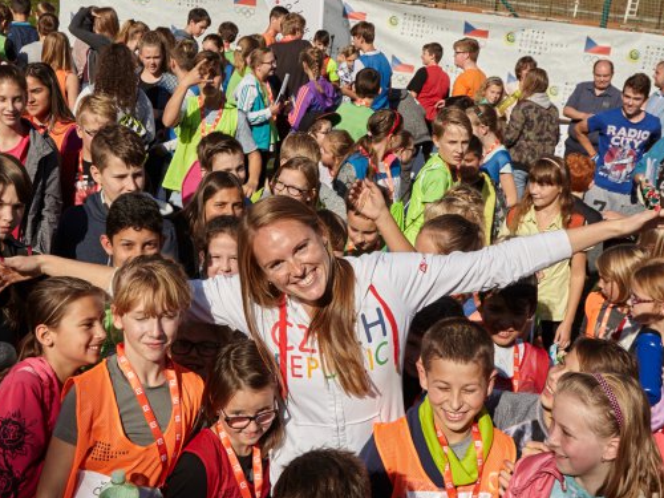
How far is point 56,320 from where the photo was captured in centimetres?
313

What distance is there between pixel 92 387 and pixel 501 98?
27.0 feet

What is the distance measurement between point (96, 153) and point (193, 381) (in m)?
1.93

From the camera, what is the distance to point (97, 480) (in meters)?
2.83

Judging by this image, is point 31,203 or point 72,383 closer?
point 72,383

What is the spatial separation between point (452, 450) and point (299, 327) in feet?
2.21

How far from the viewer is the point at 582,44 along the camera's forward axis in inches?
516

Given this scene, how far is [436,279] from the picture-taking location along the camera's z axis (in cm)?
312

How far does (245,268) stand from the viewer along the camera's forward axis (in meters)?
3.07

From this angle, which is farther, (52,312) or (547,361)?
(547,361)

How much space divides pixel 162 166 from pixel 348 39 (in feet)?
25.3

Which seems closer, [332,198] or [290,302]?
[290,302]

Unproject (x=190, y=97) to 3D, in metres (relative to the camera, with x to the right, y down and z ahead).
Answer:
(-1.14, -1.22, 6.80)

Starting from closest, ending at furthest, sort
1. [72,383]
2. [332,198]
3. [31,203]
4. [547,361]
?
[72,383] → [547,361] → [31,203] → [332,198]

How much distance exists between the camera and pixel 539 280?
220 inches

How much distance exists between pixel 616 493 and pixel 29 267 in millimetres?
2358

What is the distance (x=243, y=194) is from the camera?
4676 mm

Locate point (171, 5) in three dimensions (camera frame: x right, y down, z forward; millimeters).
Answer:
(-2636, -4003, 13874)

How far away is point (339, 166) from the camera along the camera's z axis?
6375mm

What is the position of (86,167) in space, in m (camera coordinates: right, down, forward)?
(-1.58, -0.52, 5.43)

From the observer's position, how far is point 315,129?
7.30 m

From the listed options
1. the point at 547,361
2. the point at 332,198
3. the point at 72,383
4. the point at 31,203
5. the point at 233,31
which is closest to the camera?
the point at 72,383

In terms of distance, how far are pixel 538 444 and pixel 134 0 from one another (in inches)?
494
